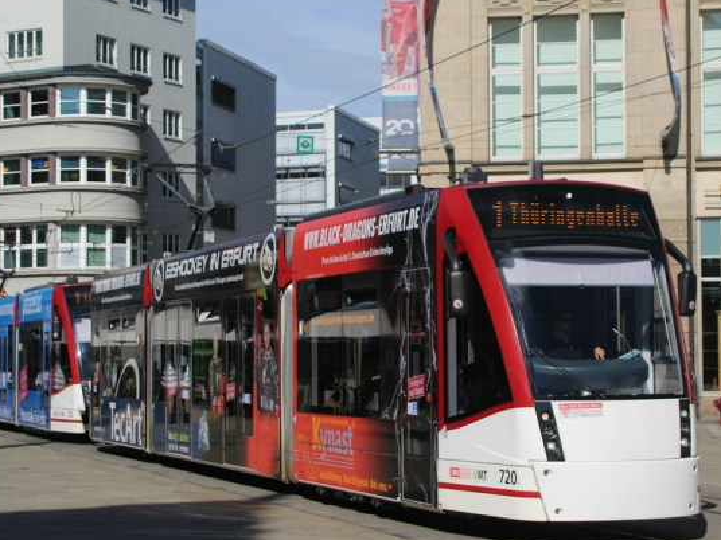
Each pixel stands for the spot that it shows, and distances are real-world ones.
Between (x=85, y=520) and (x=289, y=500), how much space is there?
298 cm

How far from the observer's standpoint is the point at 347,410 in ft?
40.8

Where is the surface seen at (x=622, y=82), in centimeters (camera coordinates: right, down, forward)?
(640, -459, 2870)

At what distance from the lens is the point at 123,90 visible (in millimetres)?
53411

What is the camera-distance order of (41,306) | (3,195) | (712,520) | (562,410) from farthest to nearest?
(3,195)
(41,306)
(712,520)
(562,410)

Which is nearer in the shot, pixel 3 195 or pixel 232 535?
pixel 232 535

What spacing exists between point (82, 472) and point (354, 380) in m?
7.36

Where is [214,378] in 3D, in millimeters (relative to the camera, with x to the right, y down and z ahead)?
(-1996, 1482, 16175)

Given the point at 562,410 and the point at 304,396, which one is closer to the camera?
the point at 562,410

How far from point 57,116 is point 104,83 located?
2.52 meters

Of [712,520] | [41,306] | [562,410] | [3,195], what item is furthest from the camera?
[3,195]

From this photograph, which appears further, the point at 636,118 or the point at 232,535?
the point at 636,118

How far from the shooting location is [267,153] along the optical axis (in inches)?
2884

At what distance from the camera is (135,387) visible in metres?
19.7

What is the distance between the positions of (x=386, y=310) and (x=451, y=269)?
4.93 ft

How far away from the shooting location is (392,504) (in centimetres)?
1177

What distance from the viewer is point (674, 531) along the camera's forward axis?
1109 centimetres

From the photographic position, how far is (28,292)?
27.5 m

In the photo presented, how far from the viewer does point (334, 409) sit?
502 inches

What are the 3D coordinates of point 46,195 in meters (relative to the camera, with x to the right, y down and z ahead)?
(-13.88, -3.30, 52.52)

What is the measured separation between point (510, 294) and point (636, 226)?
1.55 m

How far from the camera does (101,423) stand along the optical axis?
21.5 m

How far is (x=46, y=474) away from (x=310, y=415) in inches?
235
